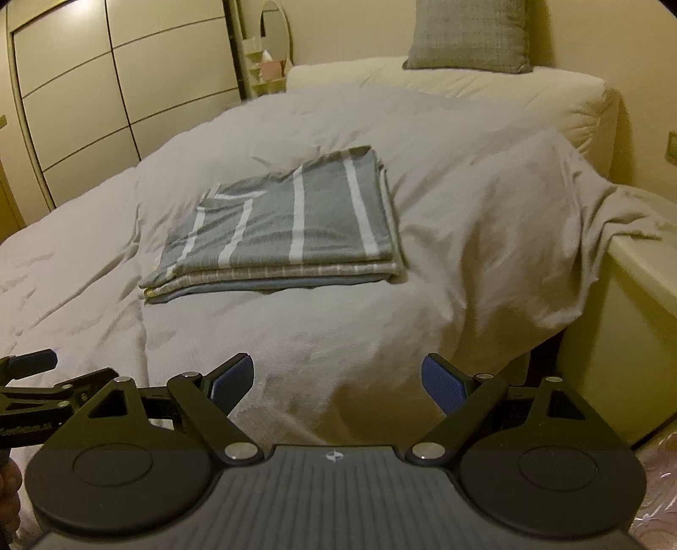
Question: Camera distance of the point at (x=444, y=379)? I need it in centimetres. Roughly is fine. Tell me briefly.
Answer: The depth of the point at (x=444, y=379) is 11 cm.

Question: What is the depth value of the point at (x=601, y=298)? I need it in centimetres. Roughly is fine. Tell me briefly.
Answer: Relative to the camera, the point at (x=601, y=298) sits at a depth of 40 cm.

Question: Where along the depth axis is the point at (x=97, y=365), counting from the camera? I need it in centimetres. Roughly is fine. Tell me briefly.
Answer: Along the camera's viewing axis, the point at (x=97, y=365) is 26 cm out.

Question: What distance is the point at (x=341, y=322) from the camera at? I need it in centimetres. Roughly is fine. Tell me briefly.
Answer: The point at (x=341, y=322) appears at a camera distance of 28 cm.

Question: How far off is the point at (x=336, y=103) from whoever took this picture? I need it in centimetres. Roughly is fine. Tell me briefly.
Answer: The estimated depth of the point at (x=336, y=103) from the camera is 79 cm.

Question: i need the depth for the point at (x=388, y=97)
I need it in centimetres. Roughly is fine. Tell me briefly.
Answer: The range from the camera to the point at (x=388, y=97) is 76 cm.

